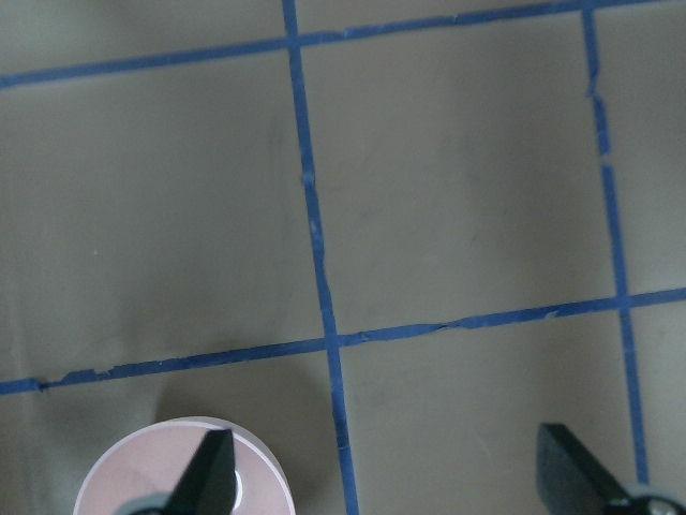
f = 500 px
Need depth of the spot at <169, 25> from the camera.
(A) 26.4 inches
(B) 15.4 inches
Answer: (B) 15.4 inches
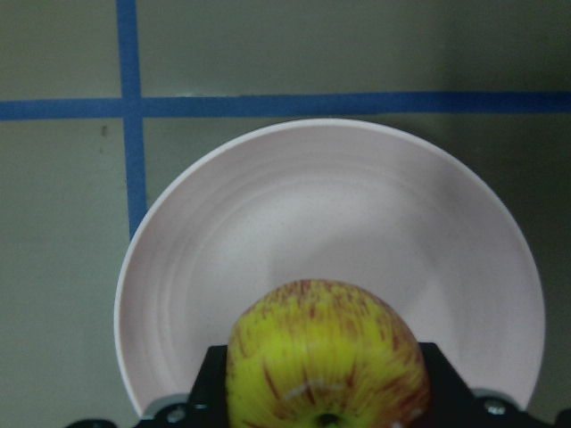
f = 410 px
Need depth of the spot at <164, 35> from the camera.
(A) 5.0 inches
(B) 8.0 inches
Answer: (B) 8.0 inches
